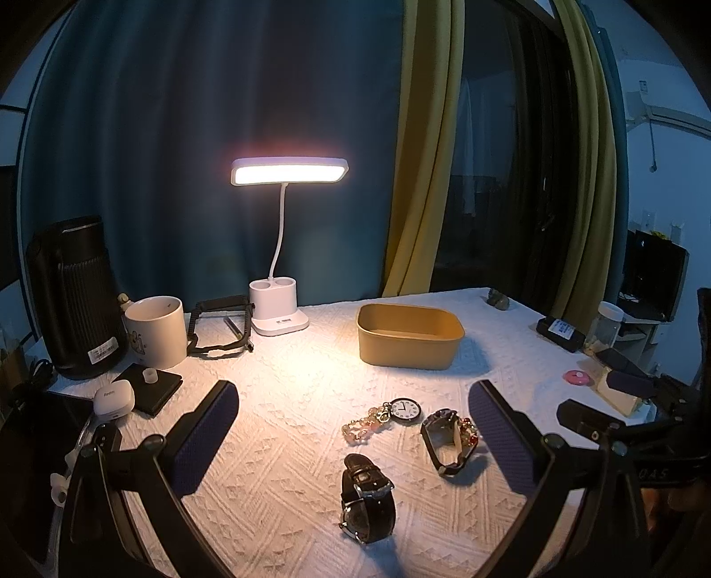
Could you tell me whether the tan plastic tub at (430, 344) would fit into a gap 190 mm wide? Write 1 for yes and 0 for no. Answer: 1
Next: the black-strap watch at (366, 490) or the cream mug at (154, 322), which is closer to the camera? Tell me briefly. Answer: The closer one is the black-strap watch.
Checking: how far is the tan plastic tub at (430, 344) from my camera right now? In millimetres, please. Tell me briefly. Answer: I'd say 371 mm.
